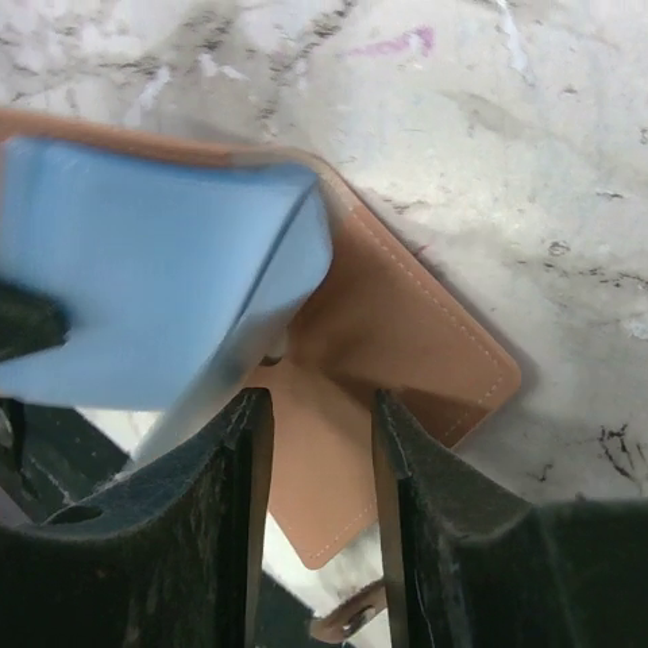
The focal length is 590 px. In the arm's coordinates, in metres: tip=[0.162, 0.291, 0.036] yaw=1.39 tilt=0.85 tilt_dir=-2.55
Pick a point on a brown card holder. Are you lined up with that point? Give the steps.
Brown card holder: at (382, 331)
Where the gripper would land if it went straight down: (361, 380)
Error right in the image ≈ 0.006 m
Error up in the image ≈ 0.015 m
Image right, in the arm's axes = (cos(yaw), sin(yaw)) = (cos(1.39), sin(1.39)) = (0.180, 0.984)
Image up, in the arm's axes = (-sin(yaw), cos(yaw)) = (-0.984, 0.180)
Move = error right × image right + error up × image up = 0.006 × (0.180, 0.984) + 0.015 × (-0.984, 0.180) = (-0.014, 0.009) m
New position = tip + move = (0.162, 0.291) + (-0.014, 0.009) = (0.148, 0.300) m
Length of the move = √((-0.014)² + 0.009²) = 0.017 m
Lined up (within 0.02 m)? 0.017 < 0.02, so yes
